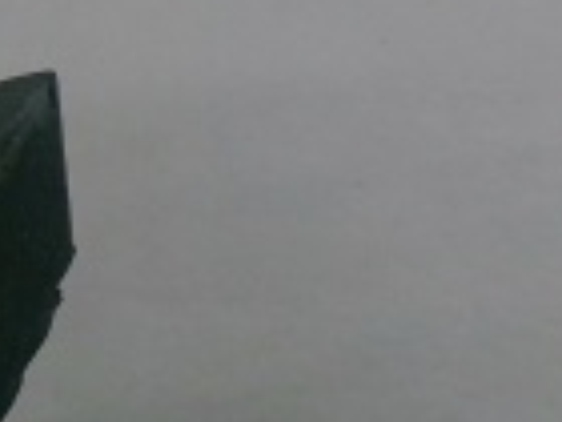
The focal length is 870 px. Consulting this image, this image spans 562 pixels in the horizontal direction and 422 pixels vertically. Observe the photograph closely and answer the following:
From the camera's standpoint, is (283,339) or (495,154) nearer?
(283,339)

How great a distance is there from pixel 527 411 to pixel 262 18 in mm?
96

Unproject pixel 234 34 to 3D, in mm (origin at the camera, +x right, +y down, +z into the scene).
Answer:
(-10, -37, 181)

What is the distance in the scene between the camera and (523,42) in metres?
0.185

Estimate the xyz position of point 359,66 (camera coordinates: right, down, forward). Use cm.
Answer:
(1.6, -3.0, 17.8)

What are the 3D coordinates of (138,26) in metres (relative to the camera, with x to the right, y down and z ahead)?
(-0.030, -0.039, 0.181)

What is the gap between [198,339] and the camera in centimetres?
14.2

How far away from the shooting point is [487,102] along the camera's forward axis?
0.575 ft

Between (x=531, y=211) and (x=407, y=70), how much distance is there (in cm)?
4.0

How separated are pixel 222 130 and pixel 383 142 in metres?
0.031

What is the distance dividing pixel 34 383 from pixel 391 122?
0.080 meters

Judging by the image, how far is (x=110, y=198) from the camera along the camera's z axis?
0.156 m

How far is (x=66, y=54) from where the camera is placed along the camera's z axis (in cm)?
17.5

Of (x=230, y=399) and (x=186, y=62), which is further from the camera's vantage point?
(x=186, y=62)

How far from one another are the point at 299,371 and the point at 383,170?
0.043m

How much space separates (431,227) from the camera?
0.515ft

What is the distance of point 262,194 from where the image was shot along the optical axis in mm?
159

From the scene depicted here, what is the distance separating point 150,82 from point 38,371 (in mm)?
61

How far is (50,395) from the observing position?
13.6cm

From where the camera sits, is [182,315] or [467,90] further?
[467,90]

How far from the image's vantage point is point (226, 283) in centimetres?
14.8
